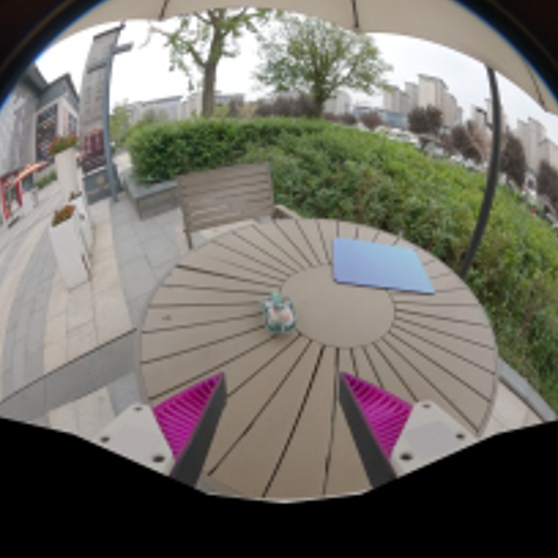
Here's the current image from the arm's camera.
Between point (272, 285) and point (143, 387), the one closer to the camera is point (143, 387).
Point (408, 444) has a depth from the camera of 7 cm.
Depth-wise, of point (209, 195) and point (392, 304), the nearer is point (392, 304).
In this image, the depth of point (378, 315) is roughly 44 cm.
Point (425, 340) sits 39 cm from the camera.
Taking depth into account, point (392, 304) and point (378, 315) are 5 cm apart.
